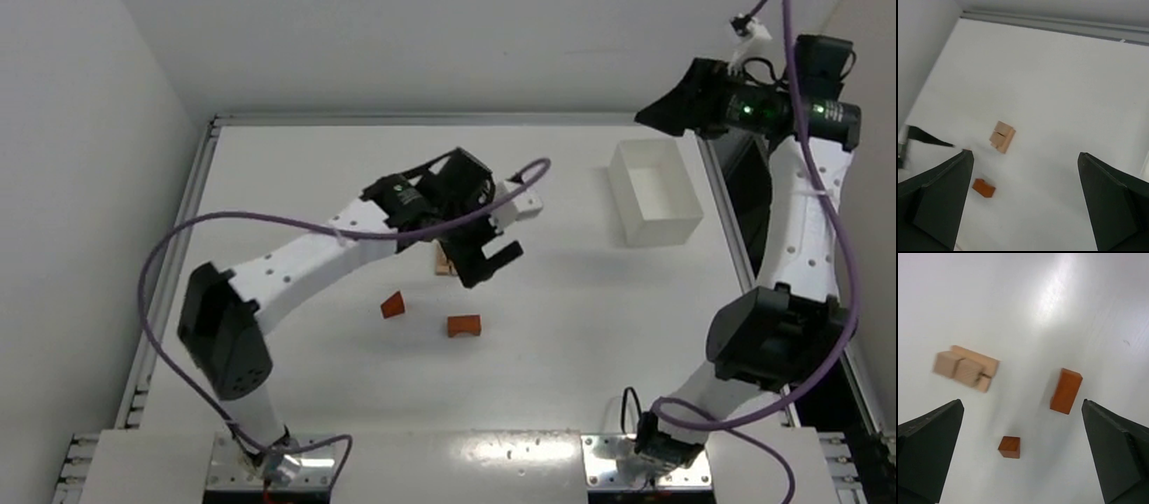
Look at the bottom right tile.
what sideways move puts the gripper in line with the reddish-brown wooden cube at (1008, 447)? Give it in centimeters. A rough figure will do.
left by 3 centimeters
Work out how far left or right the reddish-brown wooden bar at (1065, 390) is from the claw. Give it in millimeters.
right by 58 millimeters
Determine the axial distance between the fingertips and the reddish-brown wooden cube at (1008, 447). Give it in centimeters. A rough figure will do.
5 centimeters
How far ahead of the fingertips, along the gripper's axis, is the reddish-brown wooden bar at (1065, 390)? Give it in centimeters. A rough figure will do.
10 centimeters
